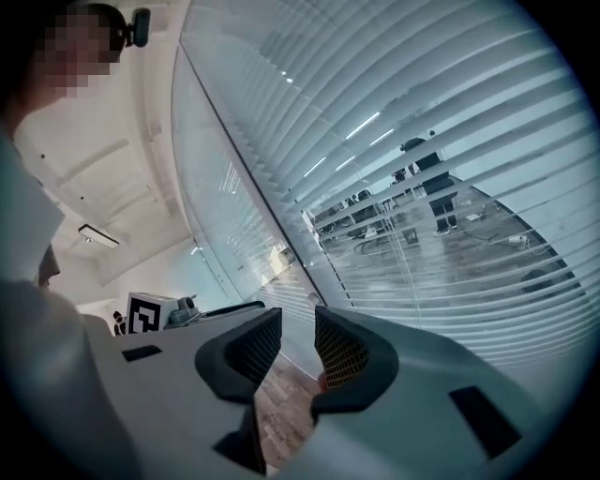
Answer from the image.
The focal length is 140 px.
Who's farther from the camera here, point (297, 187) or point (199, 317)? Tell me briefly.
=> It's point (297, 187).
Who's farther from the camera here, point (285, 270) or point (387, 303)? Tell me briefly.
=> It's point (285, 270).
Who's farther from the camera here, point (349, 276) or point (324, 283)? Tell me briefly.
=> It's point (324, 283).
From this vantage point, how far off is point (326, 221)? Tell me briefly.
=> 0.215 metres from the camera.
